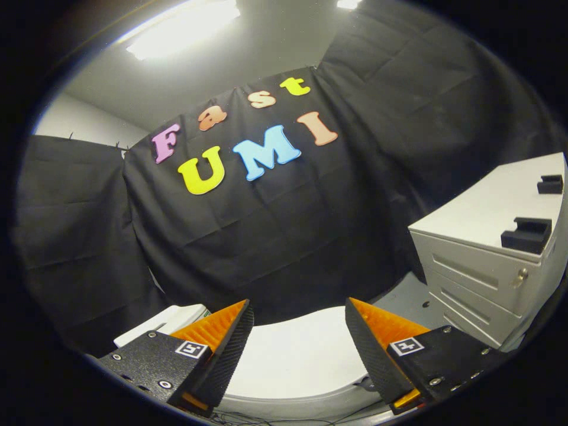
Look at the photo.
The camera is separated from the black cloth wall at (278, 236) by 109.4cm.
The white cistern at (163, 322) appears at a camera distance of 41.1cm.
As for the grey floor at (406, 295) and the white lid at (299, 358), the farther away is the grey floor.
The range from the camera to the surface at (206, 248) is 108.3cm.
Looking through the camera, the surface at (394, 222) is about 108.2cm away.
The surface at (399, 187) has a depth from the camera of 102.5cm.
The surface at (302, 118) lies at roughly 115.7cm from the camera.
